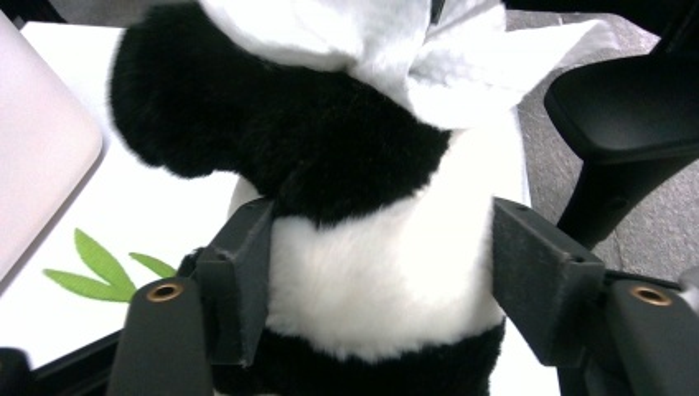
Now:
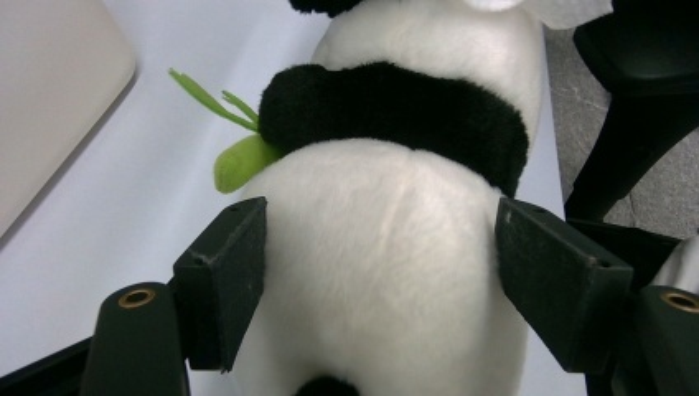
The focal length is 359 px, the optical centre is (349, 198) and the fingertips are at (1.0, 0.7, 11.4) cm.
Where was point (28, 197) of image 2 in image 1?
out of view
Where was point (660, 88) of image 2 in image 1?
[628, 159]
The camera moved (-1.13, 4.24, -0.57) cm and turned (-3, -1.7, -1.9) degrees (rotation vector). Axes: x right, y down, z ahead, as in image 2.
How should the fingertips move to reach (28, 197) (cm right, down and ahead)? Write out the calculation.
In image 1: out of view, so can't triangulate
Depth by eye ~ 23.8 cm
Right of the camera ~ -21.5 cm
Down from the camera ~ -0.1 cm
From the fingertips = (right, down, depth) - fingertips = (-21.5, -0.1, 23.8) - (1.0, 0.7, 11.4) = (-22.5, -0.8, 12.4) cm
Between the fingers? no
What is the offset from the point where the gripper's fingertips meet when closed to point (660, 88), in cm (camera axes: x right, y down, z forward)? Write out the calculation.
In image 1: (628, 159)
Lens distortion: small
Corrected for the turn = (628, 159) rotated by (3, 1.7, 1.9) degrees = (649, 148)
Disparity in y = 148 - 88 = 60 px
Pixels from centre = 148 - 198 = -50 px
Depth = (focal length * move down - pixels from centre * move ahead) / disparity = (359 * 4.24 - (-50) * (-0.57)) / 60 = (1522.16 - 28.5) / 60 = 1493.66 / 60 = 24.9 cm
Right of the camera ~ 21.8 cm
Down from the camera ~ -7.7 cm
From the fingertips = (right, down, depth) - fingertips = (21.8, -7.7, 24.9) - (1.0, 0.7, 11.4) = (20.8, -8.4, 13.5) cm
Between the fingers? no
